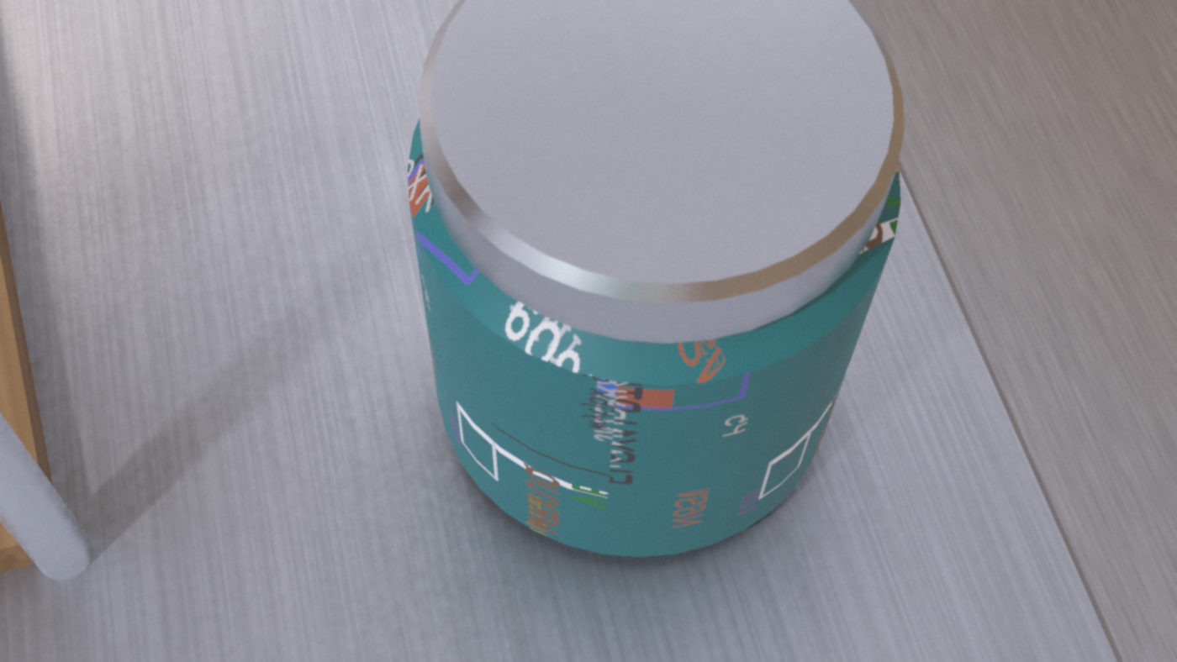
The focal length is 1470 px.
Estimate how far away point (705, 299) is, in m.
0.203
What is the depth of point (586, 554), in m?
0.282
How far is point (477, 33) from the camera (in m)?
0.224
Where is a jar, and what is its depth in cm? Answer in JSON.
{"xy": [649, 252], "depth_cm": 20.4}
